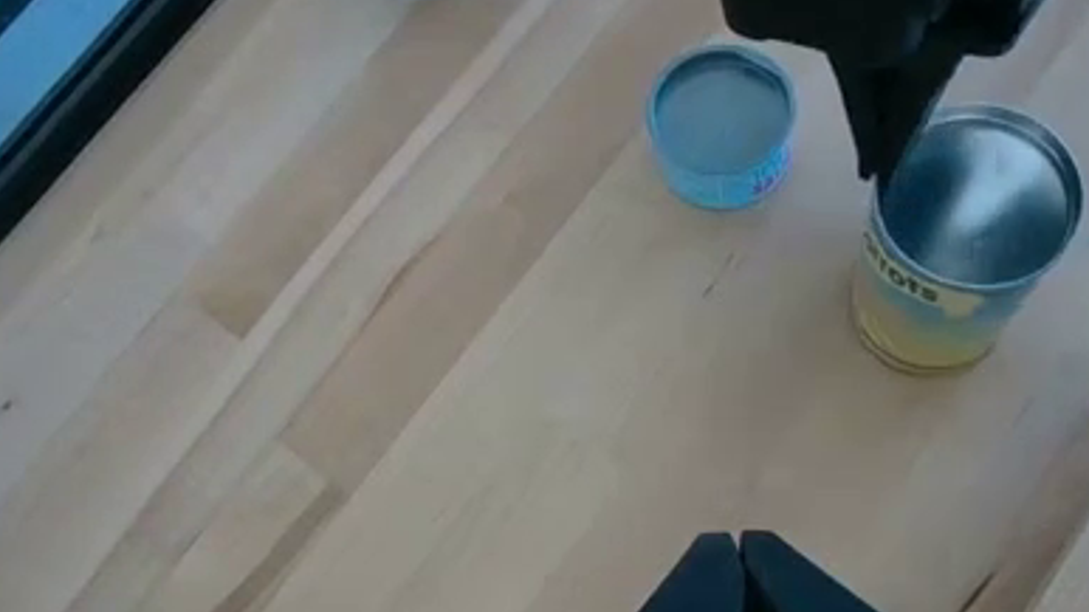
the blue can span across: 0.06m
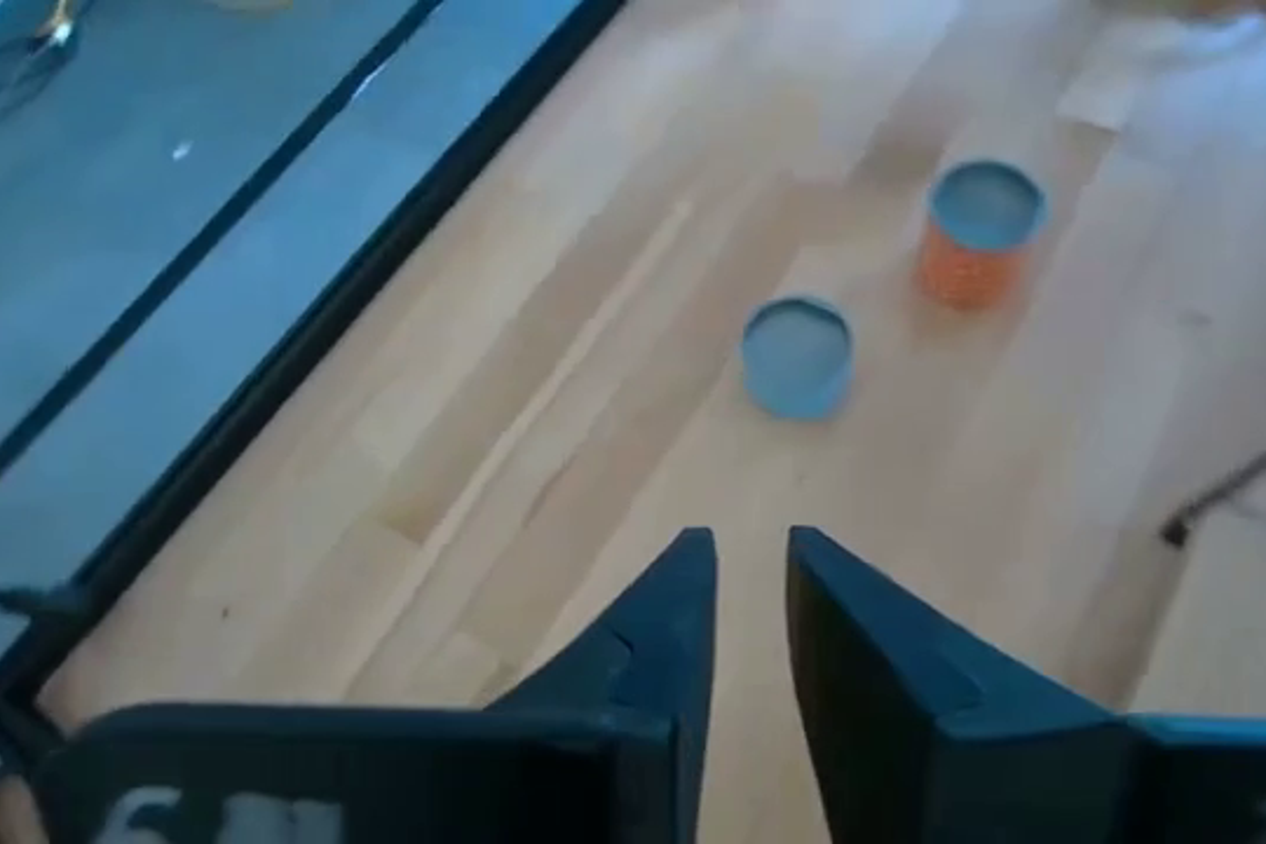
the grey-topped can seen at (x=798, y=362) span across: 0.06m
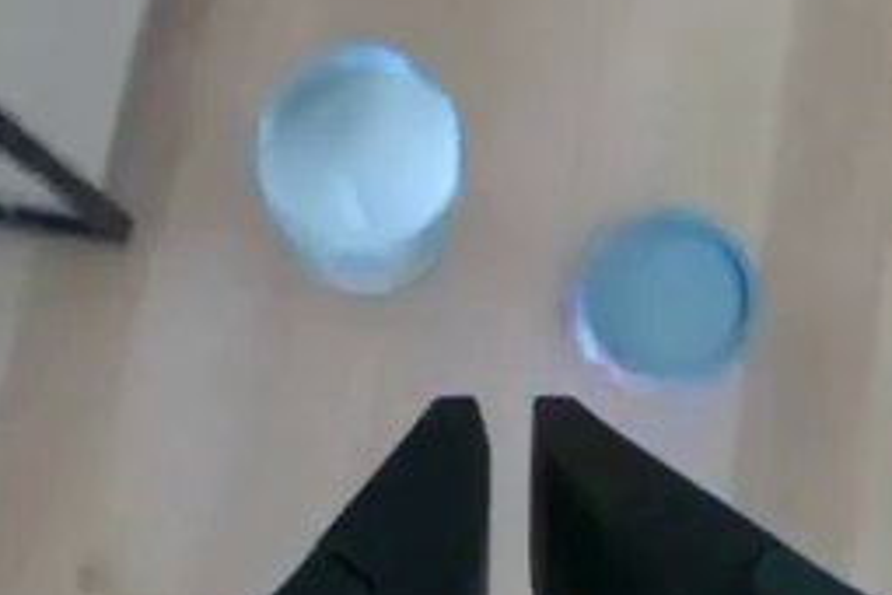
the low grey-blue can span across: 0.07m
